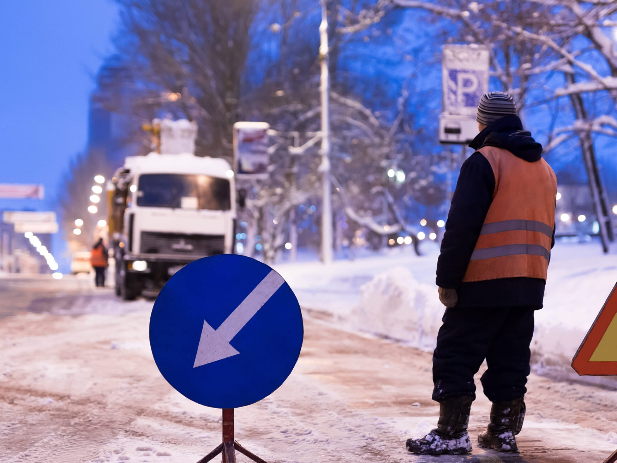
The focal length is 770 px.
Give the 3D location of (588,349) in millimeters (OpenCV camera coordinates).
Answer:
(1397, 589, 3795)

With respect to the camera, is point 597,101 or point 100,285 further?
point 100,285

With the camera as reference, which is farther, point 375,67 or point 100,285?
point 375,67

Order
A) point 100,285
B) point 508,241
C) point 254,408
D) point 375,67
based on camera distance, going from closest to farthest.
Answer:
point 508,241 → point 254,408 → point 100,285 → point 375,67

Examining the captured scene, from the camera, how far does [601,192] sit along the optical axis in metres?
22.3

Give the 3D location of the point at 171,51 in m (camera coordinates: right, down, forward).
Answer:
(-5.85, -7.68, 33.41)

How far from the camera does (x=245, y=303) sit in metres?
3.58

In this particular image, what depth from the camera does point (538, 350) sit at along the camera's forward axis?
8358 mm

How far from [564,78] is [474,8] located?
9.89 metres

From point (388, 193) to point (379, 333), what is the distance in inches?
1278

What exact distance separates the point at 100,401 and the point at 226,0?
28084mm

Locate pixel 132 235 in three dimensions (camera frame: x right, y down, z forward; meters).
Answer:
(-3.87, 0.08, 17.22)

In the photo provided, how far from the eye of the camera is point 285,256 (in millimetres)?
73022

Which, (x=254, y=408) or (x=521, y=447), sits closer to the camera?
(x=521, y=447)

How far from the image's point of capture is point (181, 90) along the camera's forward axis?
35524 millimetres

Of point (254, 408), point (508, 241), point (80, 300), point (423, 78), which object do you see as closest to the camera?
point (508, 241)

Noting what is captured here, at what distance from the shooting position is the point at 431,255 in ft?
85.1

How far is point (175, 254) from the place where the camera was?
17252 millimetres

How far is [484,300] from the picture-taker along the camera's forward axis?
163 inches

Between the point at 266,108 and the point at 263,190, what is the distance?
5.21m

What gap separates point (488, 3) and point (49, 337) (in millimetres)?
10860

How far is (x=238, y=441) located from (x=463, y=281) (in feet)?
5.33

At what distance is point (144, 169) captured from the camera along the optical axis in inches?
689
